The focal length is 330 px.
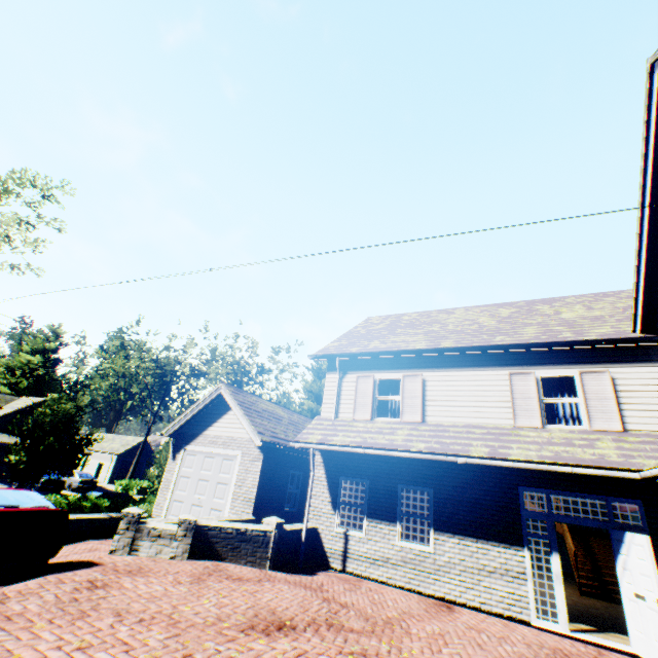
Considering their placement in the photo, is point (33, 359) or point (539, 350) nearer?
point (539, 350)

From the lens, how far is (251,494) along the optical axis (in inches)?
487

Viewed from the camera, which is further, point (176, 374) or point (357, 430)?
point (176, 374)

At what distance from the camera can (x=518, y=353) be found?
1027 cm

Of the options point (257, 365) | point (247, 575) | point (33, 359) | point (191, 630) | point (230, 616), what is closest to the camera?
point (191, 630)

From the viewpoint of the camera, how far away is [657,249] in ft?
26.9

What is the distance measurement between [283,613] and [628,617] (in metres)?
7.35

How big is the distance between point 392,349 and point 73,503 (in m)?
15.1

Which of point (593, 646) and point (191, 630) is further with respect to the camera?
point (593, 646)

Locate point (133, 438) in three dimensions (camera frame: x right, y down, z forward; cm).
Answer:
(-2627, 1469, 4412)

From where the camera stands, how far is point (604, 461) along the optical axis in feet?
24.5

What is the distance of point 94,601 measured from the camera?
17.0ft

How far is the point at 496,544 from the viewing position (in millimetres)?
8570

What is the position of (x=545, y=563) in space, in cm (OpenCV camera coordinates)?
(1002, 1087, 1523)

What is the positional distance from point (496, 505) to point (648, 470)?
369cm

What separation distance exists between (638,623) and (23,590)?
37.7 ft

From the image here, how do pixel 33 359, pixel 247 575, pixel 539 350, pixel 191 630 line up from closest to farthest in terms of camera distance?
pixel 191 630
pixel 247 575
pixel 539 350
pixel 33 359

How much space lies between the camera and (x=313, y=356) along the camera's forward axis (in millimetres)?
13242

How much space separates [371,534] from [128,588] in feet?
21.5

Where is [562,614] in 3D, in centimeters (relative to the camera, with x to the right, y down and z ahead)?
(533, 651, 750)

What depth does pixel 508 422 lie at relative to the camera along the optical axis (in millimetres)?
9609

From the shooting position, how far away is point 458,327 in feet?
43.8

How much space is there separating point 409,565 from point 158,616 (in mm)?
6804
